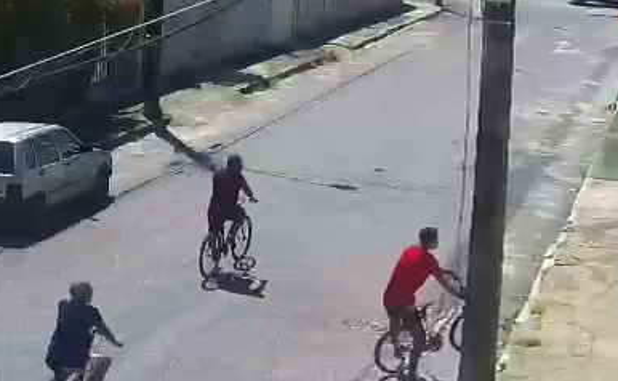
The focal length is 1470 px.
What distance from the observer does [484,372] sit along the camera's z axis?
32.0ft

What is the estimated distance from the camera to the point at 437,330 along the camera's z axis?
1431cm

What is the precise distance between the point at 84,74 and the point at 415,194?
802cm

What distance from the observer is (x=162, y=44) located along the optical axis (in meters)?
30.6

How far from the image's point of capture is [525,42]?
136 feet

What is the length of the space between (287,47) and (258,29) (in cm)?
106

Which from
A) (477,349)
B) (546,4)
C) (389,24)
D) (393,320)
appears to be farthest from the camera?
(546,4)

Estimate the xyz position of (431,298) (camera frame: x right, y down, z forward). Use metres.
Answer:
(1.32, 1.16, 15.86)

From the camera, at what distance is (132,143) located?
24.5 m

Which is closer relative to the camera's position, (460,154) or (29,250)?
(29,250)

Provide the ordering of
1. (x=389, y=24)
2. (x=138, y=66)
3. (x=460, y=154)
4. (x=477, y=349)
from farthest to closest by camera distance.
1. (x=389, y=24)
2. (x=138, y=66)
3. (x=460, y=154)
4. (x=477, y=349)

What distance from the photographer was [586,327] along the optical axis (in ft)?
49.3

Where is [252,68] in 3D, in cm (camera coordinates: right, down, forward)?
(-131, -282, 3383)

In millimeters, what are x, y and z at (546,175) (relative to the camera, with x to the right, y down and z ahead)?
(3837, -246, 23834)

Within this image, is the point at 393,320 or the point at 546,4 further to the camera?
the point at 546,4

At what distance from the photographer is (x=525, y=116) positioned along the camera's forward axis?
2948 centimetres

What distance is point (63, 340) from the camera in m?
11.1

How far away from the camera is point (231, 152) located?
78.9 feet

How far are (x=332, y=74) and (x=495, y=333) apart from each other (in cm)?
2440

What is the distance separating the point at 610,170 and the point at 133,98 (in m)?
9.50

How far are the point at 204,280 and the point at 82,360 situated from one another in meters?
5.08

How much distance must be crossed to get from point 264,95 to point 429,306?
15996 millimetres

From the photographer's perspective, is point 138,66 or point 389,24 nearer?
point 138,66
